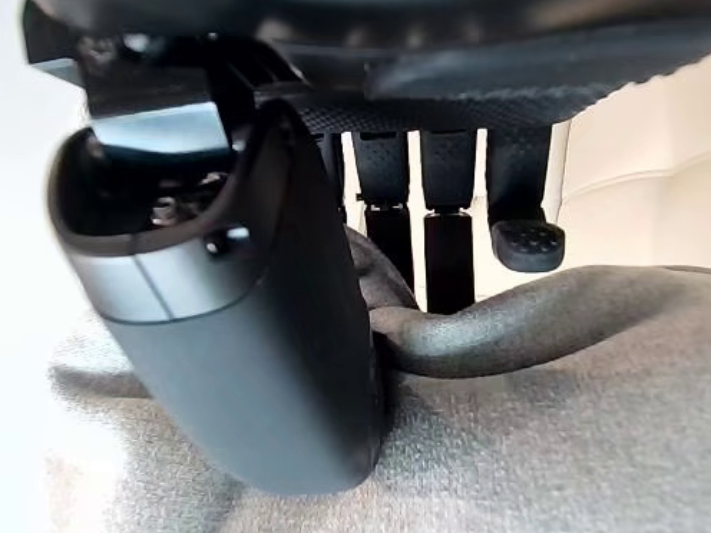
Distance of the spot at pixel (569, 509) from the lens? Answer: About 7.4cm
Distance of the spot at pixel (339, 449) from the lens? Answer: About 7.4cm
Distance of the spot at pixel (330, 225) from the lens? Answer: About 6.7cm
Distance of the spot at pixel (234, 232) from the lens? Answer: About 4.9cm
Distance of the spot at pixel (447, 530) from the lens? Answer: About 7.9cm
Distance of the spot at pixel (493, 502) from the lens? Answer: About 7.9cm
